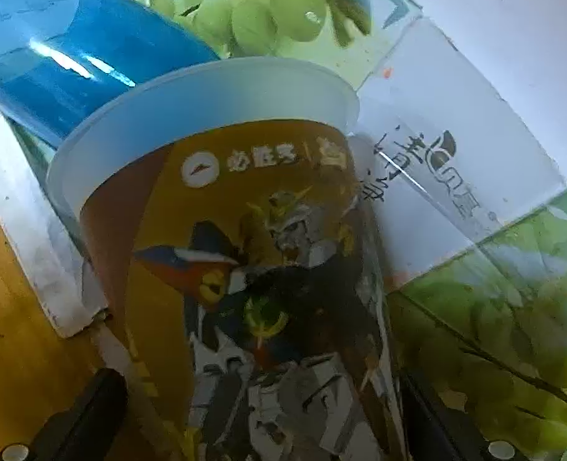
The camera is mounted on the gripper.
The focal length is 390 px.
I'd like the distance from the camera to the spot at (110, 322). about 117mm
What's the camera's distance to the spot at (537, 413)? about 110mm
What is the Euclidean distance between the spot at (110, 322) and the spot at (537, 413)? about 159mm
